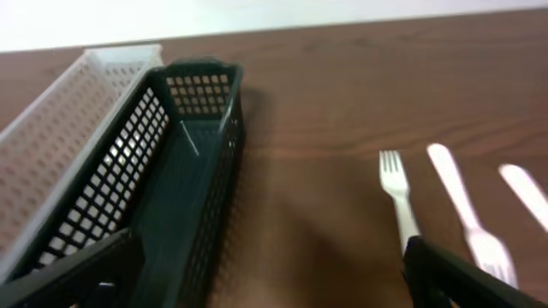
<question>Is the black basket at pixel (x=185, y=154) further away from the camera than the fork at pixel (x=396, y=185)? True or false?</question>
<answer>True</answer>
<question>Measure how far the black basket at pixel (x=185, y=154) and the fork at pixel (x=396, y=185) are from each other.</question>
<answer>255mm</answer>
<question>Looking from the camera, how much further away is the spot at pixel (x=223, y=128) than the spot at pixel (x=115, y=288)?</question>
<answer>181mm</answer>
